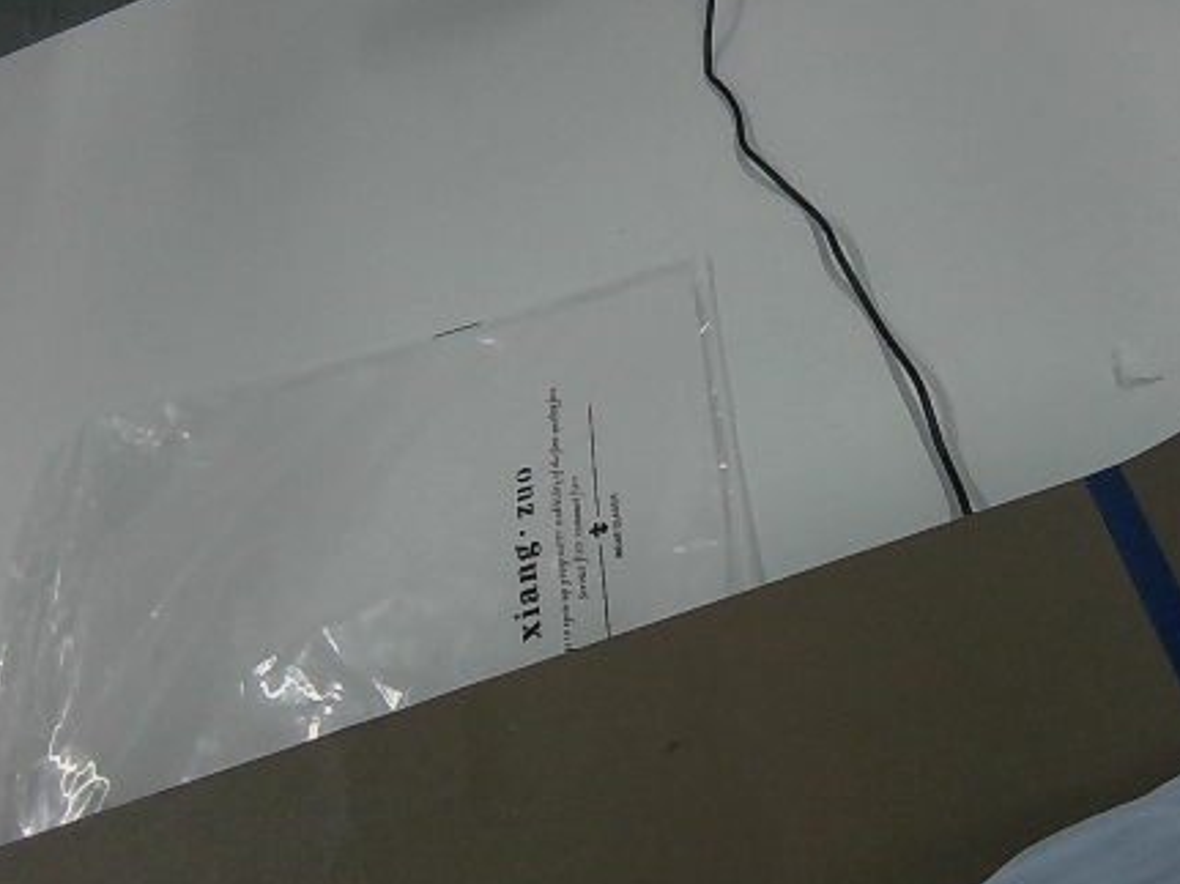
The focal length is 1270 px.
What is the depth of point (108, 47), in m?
0.85
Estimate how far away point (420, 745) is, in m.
0.36
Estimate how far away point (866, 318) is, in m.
0.54
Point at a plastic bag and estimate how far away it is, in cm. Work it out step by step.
Position in the image: (264, 565)
Endpoints: (3, 648), (725, 401)
Span in pixels = sqrt((725 - 3)**2 + (648 - 401)**2) = 763 px
Real span ~ 34.5 cm
Depth = focal length * real span / span in pixels = 1270 * 34.5 / 763 = 57.4 cm
